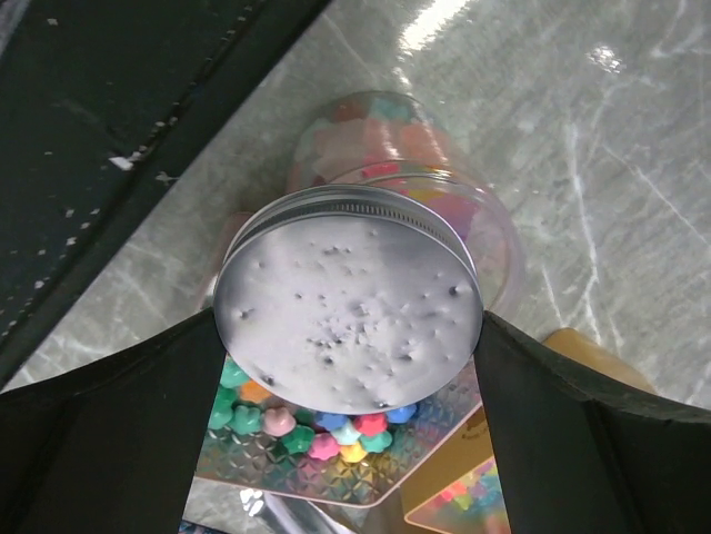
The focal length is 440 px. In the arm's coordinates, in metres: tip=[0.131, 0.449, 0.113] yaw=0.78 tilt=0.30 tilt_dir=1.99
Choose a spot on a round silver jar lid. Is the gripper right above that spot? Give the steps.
Round silver jar lid: at (350, 306)
Spot straight below the gripper: (348, 319)
Offset right in the image ≈ 0.001 m
Offset up in the image ≈ 0.013 m
Image right, in the arm's axes = (cos(yaw), sin(yaw)) = (cos(0.78), sin(0.78)) = (0.711, 0.703)
Image up, in the arm's axes = (-sin(yaw), cos(yaw)) = (-0.703, 0.711)
Move = offset right · image right + offset up · image up = 0.001 · (0.711, 0.703) + 0.013 · (-0.703, 0.711) = (-0.008, 0.010) m
Target = tip + move = (0.131, 0.449) + (-0.008, 0.010) = (0.123, 0.459) m
Distance to move = √((-0.008)² + 0.010²) = 0.013 m
Lined up (within 0.02 m)? 0.013 < 0.02, so yes
